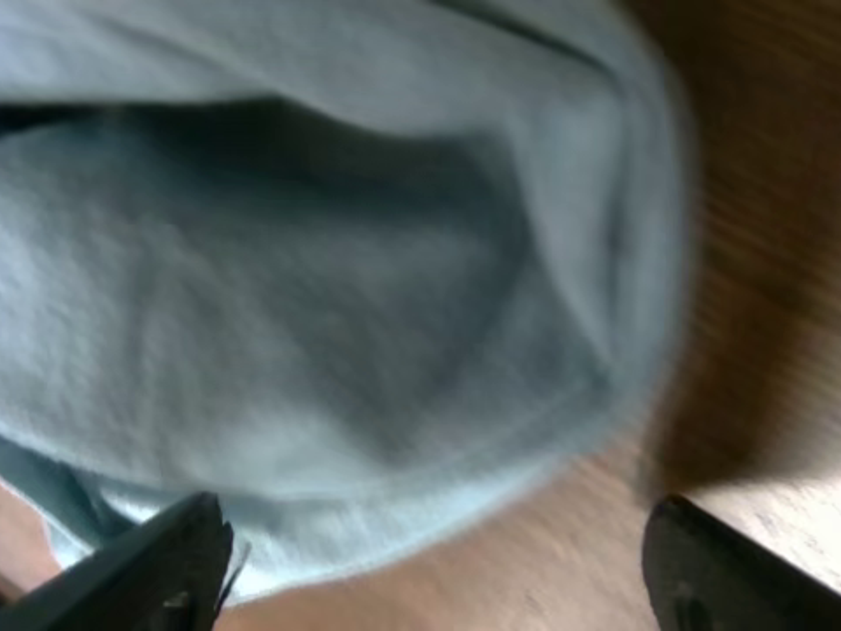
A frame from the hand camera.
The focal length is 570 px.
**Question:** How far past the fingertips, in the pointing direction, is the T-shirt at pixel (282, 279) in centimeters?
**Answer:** 1.7 centimetres

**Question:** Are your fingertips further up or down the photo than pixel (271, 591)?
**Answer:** up

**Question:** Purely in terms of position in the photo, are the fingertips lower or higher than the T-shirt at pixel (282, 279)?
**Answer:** lower

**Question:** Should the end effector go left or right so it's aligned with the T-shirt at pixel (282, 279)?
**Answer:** left

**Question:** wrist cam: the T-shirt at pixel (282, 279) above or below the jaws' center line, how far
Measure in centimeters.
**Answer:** up: 3.7 centimetres

